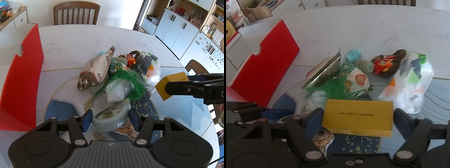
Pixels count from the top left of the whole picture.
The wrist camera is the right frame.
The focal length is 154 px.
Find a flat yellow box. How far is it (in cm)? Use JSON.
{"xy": [359, 117], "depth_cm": 13.1}
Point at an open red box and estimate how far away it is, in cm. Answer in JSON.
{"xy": [264, 68], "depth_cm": 29.8}
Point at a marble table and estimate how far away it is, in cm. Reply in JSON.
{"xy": [404, 27], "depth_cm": 39.3}
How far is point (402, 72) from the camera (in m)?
0.225
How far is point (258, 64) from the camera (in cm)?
28.1
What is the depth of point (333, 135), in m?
0.235
